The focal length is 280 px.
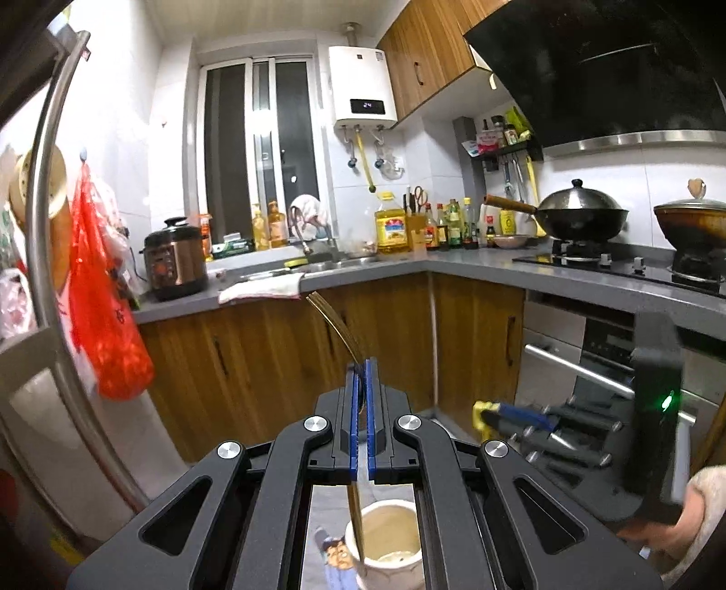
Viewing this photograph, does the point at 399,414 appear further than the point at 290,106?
No

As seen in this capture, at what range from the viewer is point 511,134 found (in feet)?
3.12

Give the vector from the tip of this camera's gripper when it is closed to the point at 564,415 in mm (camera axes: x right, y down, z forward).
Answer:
(150, 52, 25)

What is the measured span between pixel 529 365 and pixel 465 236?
0.82 m

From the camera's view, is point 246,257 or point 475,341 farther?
point 246,257

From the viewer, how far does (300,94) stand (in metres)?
1.43

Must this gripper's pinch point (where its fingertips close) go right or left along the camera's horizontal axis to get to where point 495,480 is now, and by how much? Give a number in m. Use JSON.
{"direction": "right", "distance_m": 0.031}

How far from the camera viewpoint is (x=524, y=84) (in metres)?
0.67

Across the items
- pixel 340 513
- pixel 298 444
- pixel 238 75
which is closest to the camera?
pixel 298 444

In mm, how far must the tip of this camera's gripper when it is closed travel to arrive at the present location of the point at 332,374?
957

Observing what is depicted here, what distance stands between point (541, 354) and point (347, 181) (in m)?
1.31

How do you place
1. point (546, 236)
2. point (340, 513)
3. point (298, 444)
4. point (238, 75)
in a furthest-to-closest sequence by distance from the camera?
point (238, 75)
point (546, 236)
point (340, 513)
point (298, 444)

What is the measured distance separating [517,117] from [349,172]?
949 millimetres

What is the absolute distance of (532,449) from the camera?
0.14 m

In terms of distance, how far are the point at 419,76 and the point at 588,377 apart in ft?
4.61

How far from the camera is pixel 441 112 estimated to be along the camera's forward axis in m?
1.20

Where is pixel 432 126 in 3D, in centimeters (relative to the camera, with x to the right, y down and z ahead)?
(37.7, -95.7, 129.7)

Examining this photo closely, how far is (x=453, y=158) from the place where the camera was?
1.36 m

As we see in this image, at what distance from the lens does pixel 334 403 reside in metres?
0.09

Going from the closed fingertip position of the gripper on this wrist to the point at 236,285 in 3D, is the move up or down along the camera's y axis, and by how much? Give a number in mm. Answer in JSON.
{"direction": "up", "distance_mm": 82}

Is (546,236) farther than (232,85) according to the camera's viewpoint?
No

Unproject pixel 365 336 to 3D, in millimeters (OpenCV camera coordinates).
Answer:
(4, 137, 1056)

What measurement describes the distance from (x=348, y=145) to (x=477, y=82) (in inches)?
32.01

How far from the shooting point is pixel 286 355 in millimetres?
973

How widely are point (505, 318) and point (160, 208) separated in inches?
60.29

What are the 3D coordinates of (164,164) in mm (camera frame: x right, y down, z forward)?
(-1008, -685, 1017)

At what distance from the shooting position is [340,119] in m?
1.24
